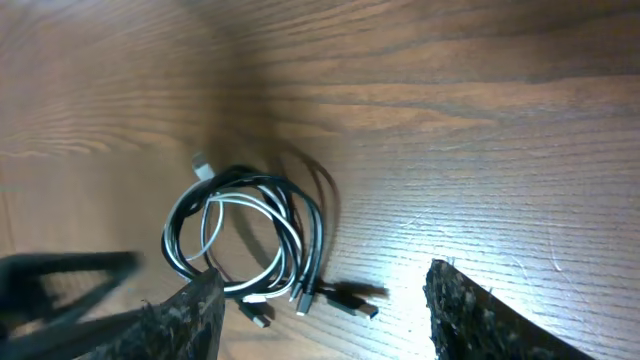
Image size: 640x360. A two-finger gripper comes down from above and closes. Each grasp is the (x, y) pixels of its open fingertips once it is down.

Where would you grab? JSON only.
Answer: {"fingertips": [[261, 257], [281, 306]]}

